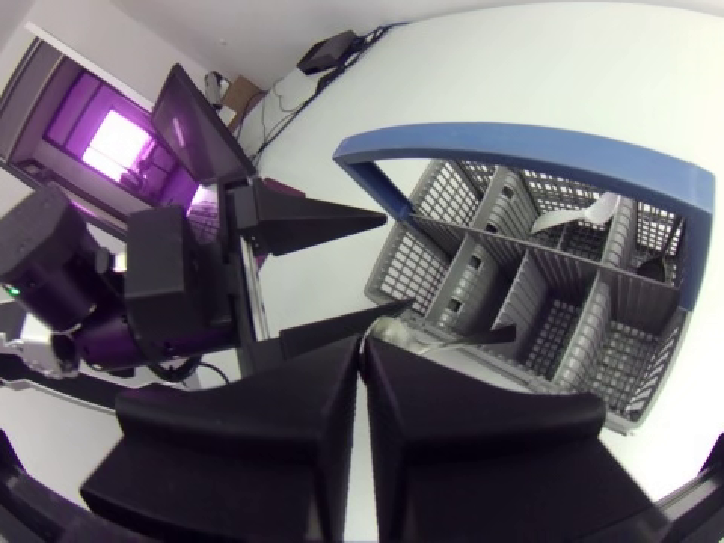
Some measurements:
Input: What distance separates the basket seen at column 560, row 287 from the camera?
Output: approximately 22.4cm
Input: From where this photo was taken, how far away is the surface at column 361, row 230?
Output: approximately 21.2cm
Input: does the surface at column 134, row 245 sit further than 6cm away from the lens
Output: yes
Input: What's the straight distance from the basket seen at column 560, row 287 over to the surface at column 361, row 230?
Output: approximately 15.3cm
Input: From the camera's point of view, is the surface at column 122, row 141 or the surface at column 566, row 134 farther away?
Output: the surface at column 122, row 141
